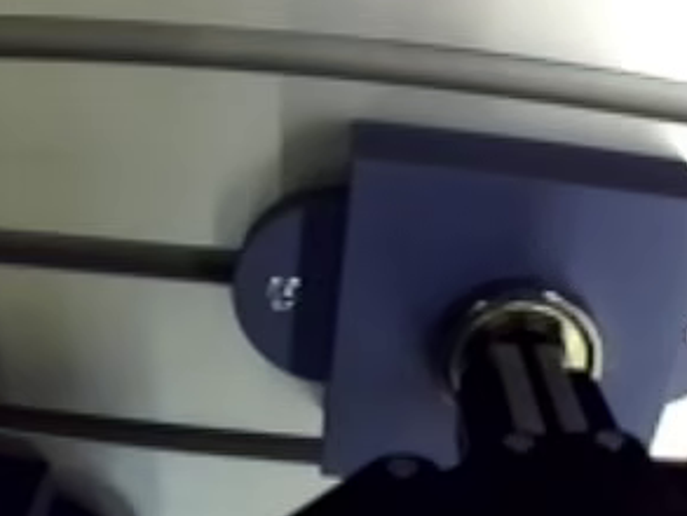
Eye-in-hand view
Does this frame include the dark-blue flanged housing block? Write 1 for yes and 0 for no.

1

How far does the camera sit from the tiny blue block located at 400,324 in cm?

I'd need a view that shows the tiny blue block, and this one doesn't.

